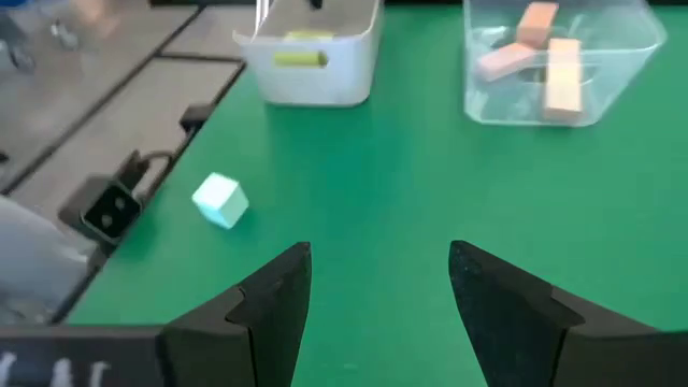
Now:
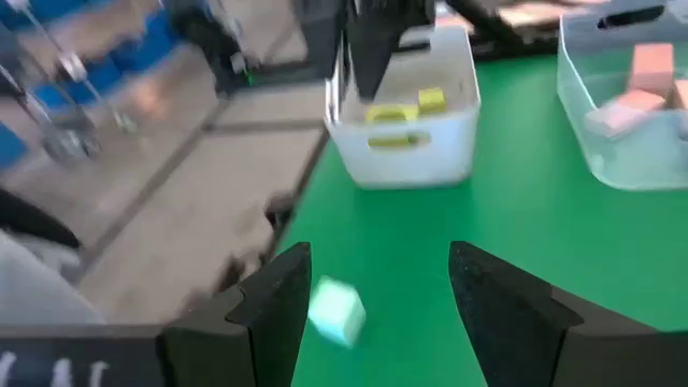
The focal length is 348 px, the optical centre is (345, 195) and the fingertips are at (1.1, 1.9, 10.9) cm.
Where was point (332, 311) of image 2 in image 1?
[213, 198]
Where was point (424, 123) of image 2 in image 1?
[322, 43]
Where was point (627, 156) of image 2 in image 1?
[495, 96]
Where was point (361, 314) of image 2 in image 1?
[243, 203]
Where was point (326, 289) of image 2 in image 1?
[211, 181]
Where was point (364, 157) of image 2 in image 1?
[271, 71]
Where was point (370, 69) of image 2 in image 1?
out of view
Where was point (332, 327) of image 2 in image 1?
[213, 211]
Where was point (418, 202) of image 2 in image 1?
[319, 120]
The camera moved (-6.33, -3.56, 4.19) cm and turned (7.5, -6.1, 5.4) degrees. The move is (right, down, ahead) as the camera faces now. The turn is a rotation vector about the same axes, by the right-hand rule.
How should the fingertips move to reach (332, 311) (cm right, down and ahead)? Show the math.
Same point in image 1: (213, 198)
Lens distortion: small
With the camera's turn undone = (213, 198) rotated by (-7.5, 6.1, -5.4) degrees = (256, 253)
Disparity in x = 256 − 332 = -76 px
Pixels from centre = 256 − 345 = -89 px
Depth = (focal length × move right − pixels from centre × move ahead) / disparity = (348 × (-6.33) − (-89) × 4.19) / (-76) = (-2202.84 − (-372.91)) / (-76) = -1829.93 / (-76) = 24.1 cm
Right of the camera = (x − centre x) × depth / focal length = (332 − 345) × 24.1 / 348 = -0.9 cm
Down from the camera = (y − centre y) × depth / focal length = (311 − 195) × 24.1 / 348 = 8.0 cm
From the fingertips = (right, down, depth) − fingertips = (-0.9, 8.0, 24.1) − (1.1, 1.9, 10.9) = (-2.0, 6.1, 13.2) cm
If I closed now, would that point be between the fingertips? no
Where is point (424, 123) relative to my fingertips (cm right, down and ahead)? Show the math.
Same point in image 1: (322, 43)
Lens distortion: small
With the camera's turn undone = (322, 43) rotated by (-7.5, 6.1, -5.4) degrees = (348, 96)
Disparity in x = 348 − 424 = -76 px
Pixels from centre = 348 − 345 = 3 px
Depth = (focal length × move right − pixels from centre × move ahead) / disparity = (348 × (-6.33) − 3 × 4.19) / (-76) = (-2202.84 − 12.57) / (-76) = -2215.41 / (-76) = 29.2 cm
Right of the camera = (x − centre x) × depth / focal length = (424 − 345) × 29.2 / 348 = 6.6 cm
Down from the camera = (y − centre y) × depth / focal length = (123 − 195) × 29.2 / 348 = -6.0 cm
From the fingertips = (right, down, depth) − fingertips = (6.6, -6.0, 29.2) − (1.1, 1.9, 10.9) = (5.5, -7.9, 18.3) cm
If I closed now, would that point be between the fingertips? no
